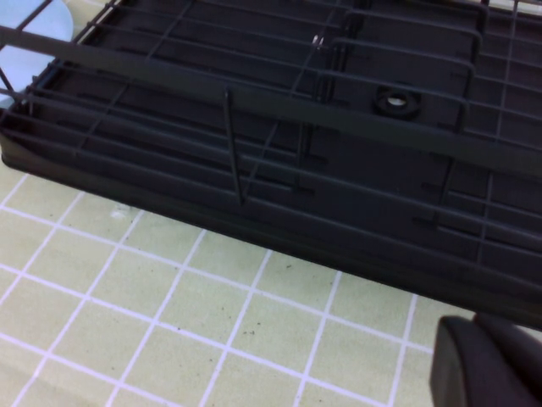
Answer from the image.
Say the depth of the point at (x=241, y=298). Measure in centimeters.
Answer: around 31.6 centimetres
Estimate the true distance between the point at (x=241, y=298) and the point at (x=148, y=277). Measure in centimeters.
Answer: around 6.1 centimetres
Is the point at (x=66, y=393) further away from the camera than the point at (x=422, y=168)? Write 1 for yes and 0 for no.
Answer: 0
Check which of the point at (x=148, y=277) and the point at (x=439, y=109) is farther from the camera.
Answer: the point at (x=439, y=109)
